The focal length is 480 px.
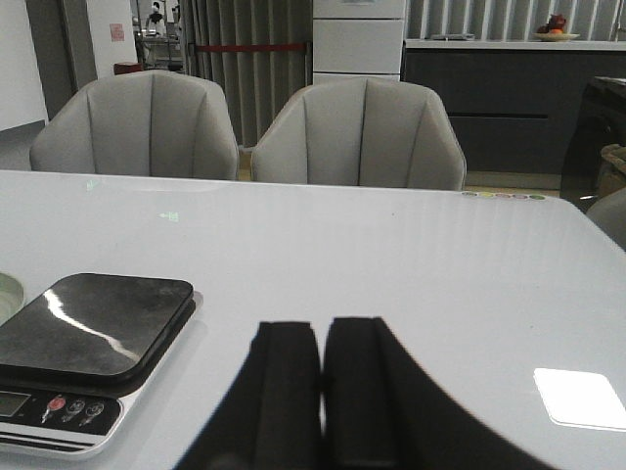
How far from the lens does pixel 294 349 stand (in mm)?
107

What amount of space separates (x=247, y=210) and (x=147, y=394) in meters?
0.422

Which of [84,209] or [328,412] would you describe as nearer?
[328,412]

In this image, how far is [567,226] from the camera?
0.708 m

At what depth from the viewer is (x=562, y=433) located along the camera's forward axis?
0.349 meters

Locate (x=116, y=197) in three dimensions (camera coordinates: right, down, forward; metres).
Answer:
(-0.328, -0.045, 0.822)

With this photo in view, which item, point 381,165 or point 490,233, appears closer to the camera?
point 490,233

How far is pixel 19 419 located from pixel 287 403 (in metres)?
0.321

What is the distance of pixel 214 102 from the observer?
3.822ft

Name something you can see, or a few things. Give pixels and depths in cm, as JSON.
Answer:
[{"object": "scale", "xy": [93, 338], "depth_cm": 38.7}]

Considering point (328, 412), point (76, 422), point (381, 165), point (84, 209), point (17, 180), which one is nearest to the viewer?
point (328, 412)

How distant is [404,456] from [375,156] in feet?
3.608

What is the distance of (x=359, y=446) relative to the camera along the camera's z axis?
7.9 centimetres

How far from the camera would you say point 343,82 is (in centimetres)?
117.6

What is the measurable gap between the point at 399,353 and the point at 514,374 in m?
0.356

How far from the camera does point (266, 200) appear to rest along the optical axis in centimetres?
80.9

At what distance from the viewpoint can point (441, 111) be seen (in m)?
1.078

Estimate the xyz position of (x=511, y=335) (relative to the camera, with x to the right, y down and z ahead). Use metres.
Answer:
(0.190, 0.105, 0.457)
